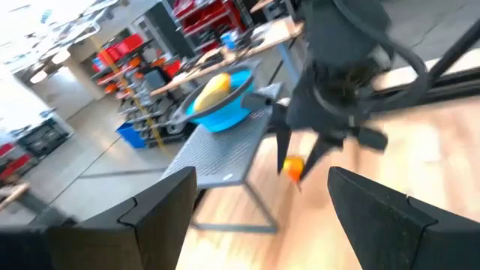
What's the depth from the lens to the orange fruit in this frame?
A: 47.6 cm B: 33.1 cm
B
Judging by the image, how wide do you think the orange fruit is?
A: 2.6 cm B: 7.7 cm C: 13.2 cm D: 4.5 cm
A
